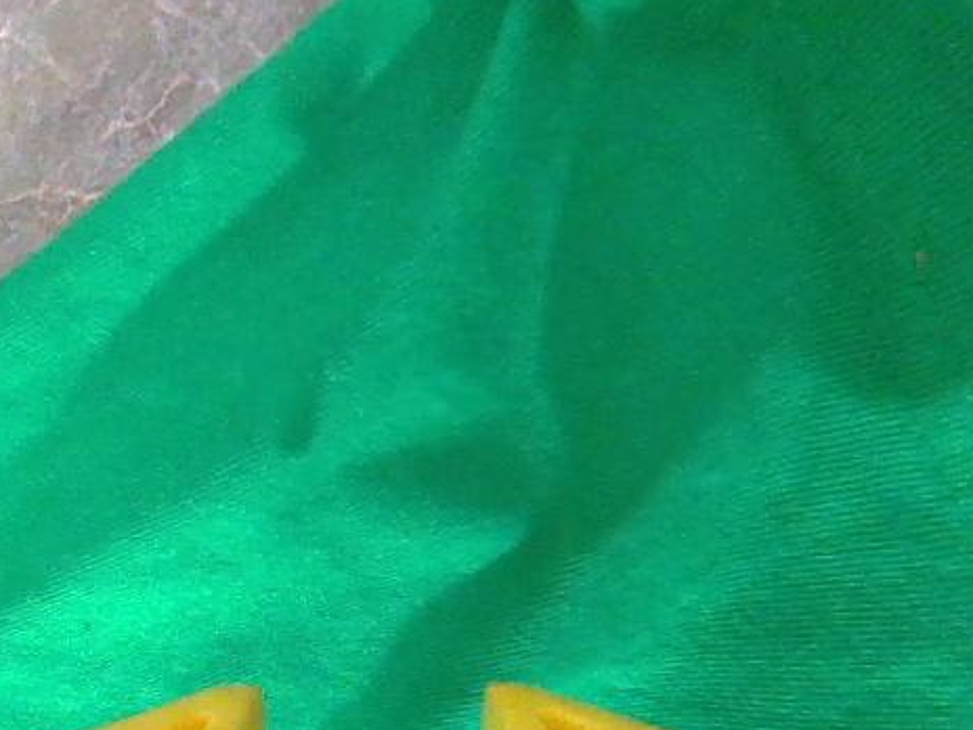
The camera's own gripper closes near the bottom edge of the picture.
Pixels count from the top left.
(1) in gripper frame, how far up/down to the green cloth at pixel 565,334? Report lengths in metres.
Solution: 0.036 metres up.
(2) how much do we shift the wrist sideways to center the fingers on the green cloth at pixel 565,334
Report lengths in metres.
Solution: 0.024 metres to the right.
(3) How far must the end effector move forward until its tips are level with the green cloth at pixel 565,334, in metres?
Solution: 0.028 metres.
